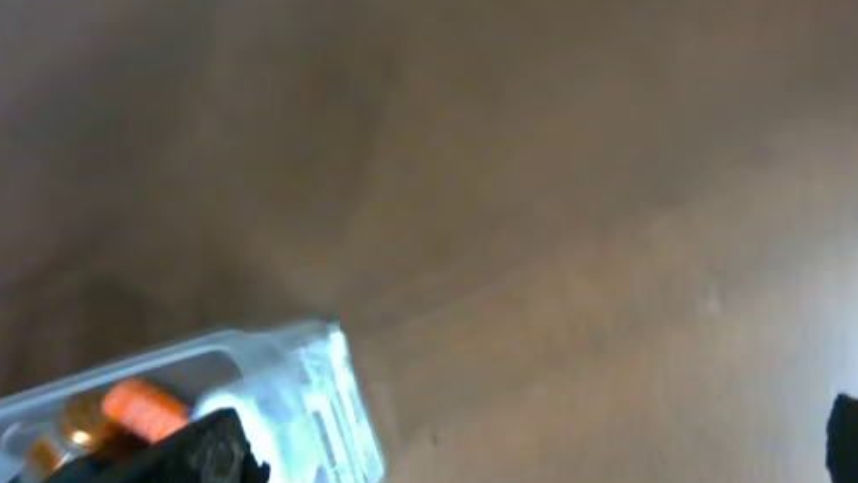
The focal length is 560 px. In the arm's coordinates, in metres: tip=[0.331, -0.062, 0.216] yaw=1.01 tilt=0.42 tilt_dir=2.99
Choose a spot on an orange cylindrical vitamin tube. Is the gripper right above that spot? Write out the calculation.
Orange cylindrical vitamin tube: at (142, 407)
Going straight down, the gripper lands at: (588, 279)
Error right in the picture: about -0.273 m
Error up in the picture: about -0.084 m
Picture right, in the arm's axes = (cos(yaw), sin(yaw)) = (cos(1.01), sin(1.01)) = (0.532, 0.847)
Picture up, in the arm's axes = (-sin(yaw), cos(yaw)) = (-0.847, 0.532)
Move = error right * picture right + error up * picture up = -0.273 * (0.532, 0.847) + (-0.084) * (-0.847, 0.532) = (-0.074, -0.276) m
Target = tip + move = (0.331, -0.062) + (-0.074, -0.276) = (0.257, -0.338) m
Distance to move = sqrt((-0.074)^2 + (-0.276)^2) = 0.286 m
Lined up (within 0.02 m)? 0.286 >= 0.02, so no
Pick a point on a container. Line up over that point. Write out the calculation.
Container: at (275, 371)
Going straight down, the gripper lands at: (588, 279)
Error right in the picture: about -0.145 m
Error up in the picture: about -0.039 m
Picture right, in the arm's axes = (cos(yaw), sin(yaw)) = (cos(1.01), sin(1.01)) = (0.532, 0.847)
Picture up, in the arm's axes = (-sin(yaw), cos(yaw)) = (-0.847, 0.532)
Move = error right * picture right + error up * picture up = -0.145 * (0.532, 0.847) + (-0.039) * (-0.847, 0.532) = (-0.044, -0.144) m
Target = tip + move = (0.331, -0.062) + (-0.044, -0.144) = (0.287, -0.206) m
Distance to move = sqrt((-0.044)^2 + (-0.144)^2) = 0.151 m
Lined up already (within 0.02 m)? 0.151 >= 0.02, so no
